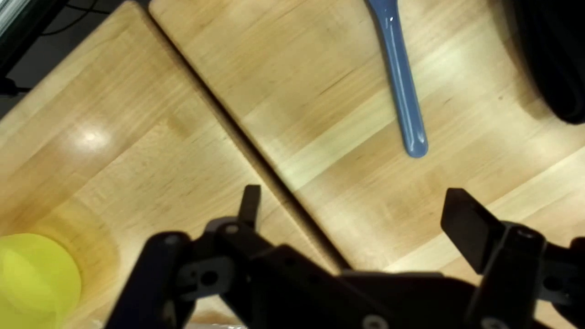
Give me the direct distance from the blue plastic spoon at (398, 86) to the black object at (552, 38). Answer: 10.2 cm.
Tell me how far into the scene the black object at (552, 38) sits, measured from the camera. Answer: 22.6 cm.
